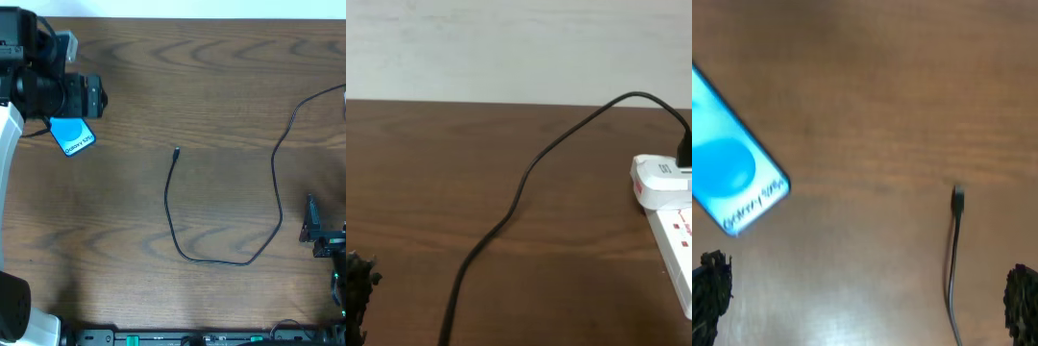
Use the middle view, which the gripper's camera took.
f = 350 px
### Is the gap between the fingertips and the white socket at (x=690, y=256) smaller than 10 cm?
No

